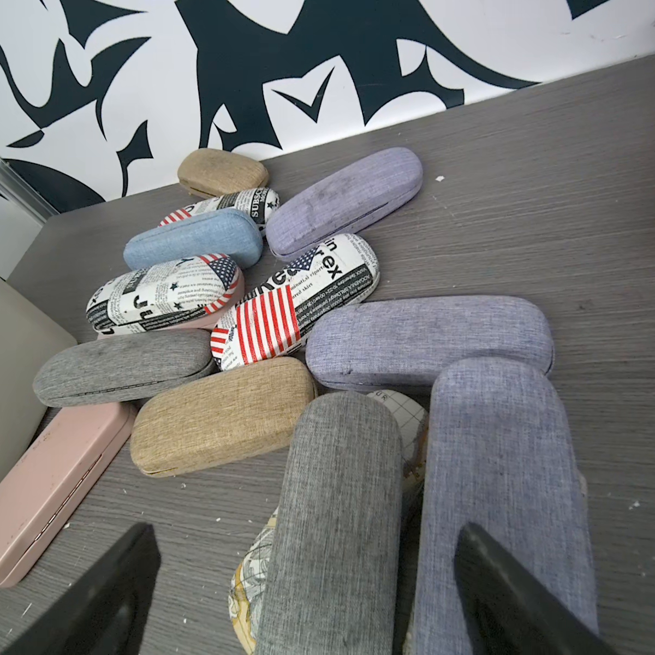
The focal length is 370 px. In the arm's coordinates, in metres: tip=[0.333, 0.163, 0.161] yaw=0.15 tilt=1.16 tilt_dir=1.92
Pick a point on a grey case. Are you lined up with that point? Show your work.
Grey case: at (334, 510)
Where the gripper would land, going straight down: (394, 577)
Gap right in the image ≈ -0.021 m
Gap up in the image ≈ 0.023 m
Image right, in the arm's axes = (cos(yaw), sin(yaw)) = (cos(0.15), sin(0.15)) = (0.989, 0.149)
Image up, in the arm's axes = (-sin(yaw), cos(yaw)) = (-0.149, 0.989)
Move = gap right × image right + gap up × image up = -0.021 × (0.989, 0.149) + 0.023 × (-0.149, 0.989) = (-0.024, 0.020) m
New position = tip + move = (0.333, 0.163) + (-0.024, 0.020) = (0.309, 0.183) m
Length of the move = √((-0.024)² + 0.020²) = 0.031 m
Lined up (within 0.02 m)? 0.031 ≥ 0.02, so no
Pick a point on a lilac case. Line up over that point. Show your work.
Lilac case: at (504, 453)
Where the gripper would land, going straight down: (394, 577)
Gap right in the image ≈ 0.056 m
Gap up in the image ≈ 0.040 m
Image right, in the arm's axes = (cos(yaw), sin(yaw)) = (cos(0.15), sin(0.15)) = (0.989, 0.149)
Image up, in the arm's axes = (-sin(yaw), cos(yaw)) = (-0.149, 0.989)
Move = gap right × image right + gap up × image up = 0.056 × (0.989, 0.149) + 0.040 × (-0.149, 0.989) = (0.049, 0.048) m
New position = tip + move = (0.333, 0.163) + (0.049, 0.048) = (0.382, 0.211) m
Length of the move = √(0.049² + 0.048²) = 0.069 m
Lined up before the move (within 0.02 m)? 0.069 ≥ 0.02, so no
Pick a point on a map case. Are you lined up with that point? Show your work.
Map case: at (254, 573)
Where the gripper would land, going straight down: (394, 577)
Gap right in the image ≈ -0.082 m
Gap up in the image ≈ 0.005 m
Image right, in the arm's axes = (cos(yaw), sin(yaw)) = (cos(0.15), sin(0.15)) = (0.989, 0.149)
Image up, in the arm's axes = (-sin(yaw), cos(yaw)) = (-0.149, 0.989)
Move = gap right × image right + gap up × image up = -0.082 × (0.989, 0.149) + 0.005 × (-0.149, 0.989) = (-0.082, -0.007) m
New position = tip + move = (0.333, 0.163) + (-0.082, -0.007) = (0.251, 0.156) m
Length of the move = √((-0.082)² + (-0.007)²) = 0.082 m
Lined up (within 0.02 m)? 0.082 ≥ 0.02, so no
